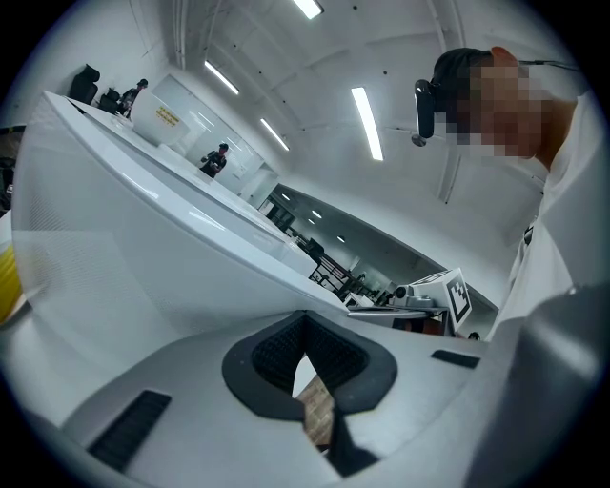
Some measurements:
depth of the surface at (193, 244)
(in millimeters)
68 mm.
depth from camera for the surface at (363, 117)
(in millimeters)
1505 mm.
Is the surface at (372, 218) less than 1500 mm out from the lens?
No.
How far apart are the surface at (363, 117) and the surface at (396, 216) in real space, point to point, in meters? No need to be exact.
2.15 m.
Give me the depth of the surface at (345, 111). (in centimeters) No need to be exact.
243 cm.
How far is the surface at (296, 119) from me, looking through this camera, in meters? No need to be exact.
3.58 m.
